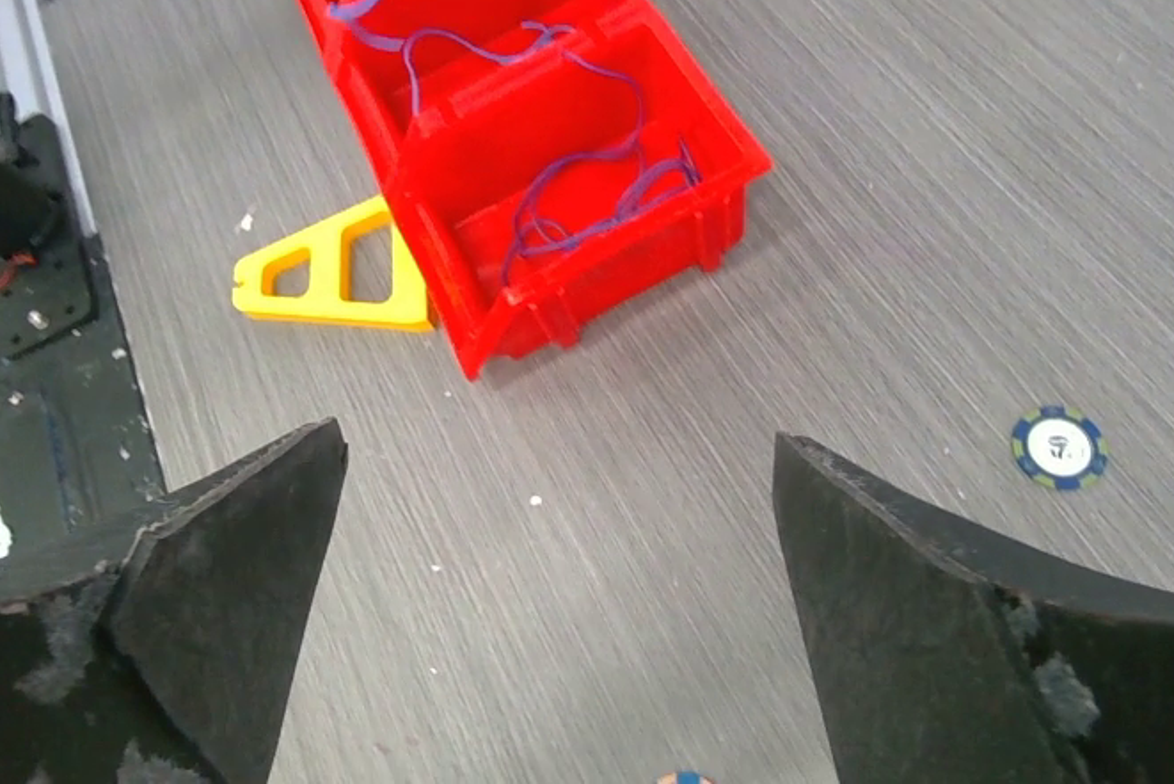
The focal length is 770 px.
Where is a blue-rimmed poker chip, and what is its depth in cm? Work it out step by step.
Position in the image: (1059, 438)
Edge pixels: (1044, 406), (1073, 490)
Size in pixels = √((1073 − 1044)² + (490 − 406)²) = 89 px
True size ≈ 4.1 cm
Distance from the camera = focal length × true size / size in pixels = 770 × 4.1 / 89 = 35.5 cm
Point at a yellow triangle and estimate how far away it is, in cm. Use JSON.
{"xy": [317, 246], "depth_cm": 47.0}
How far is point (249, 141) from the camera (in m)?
0.535
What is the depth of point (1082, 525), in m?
0.346
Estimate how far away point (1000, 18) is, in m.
0.452
